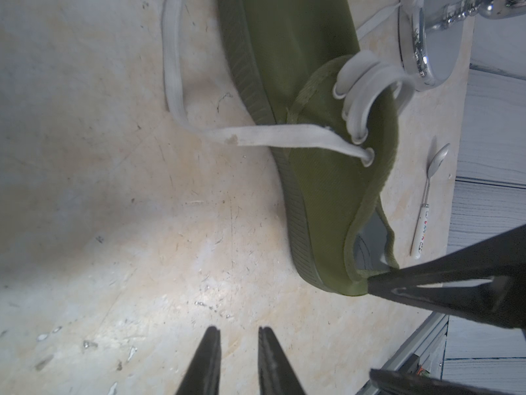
If I wanted my jaws lined up with the spoon @ (424,206), how far would I slide sideways?
[A] left by 32.2 cm
[B] right by 32.2 cm

B

if the hand moves 20 cm straight ahead, does it still fall short of the spoon @ (424,206)
[A] Yes
[B] No

A

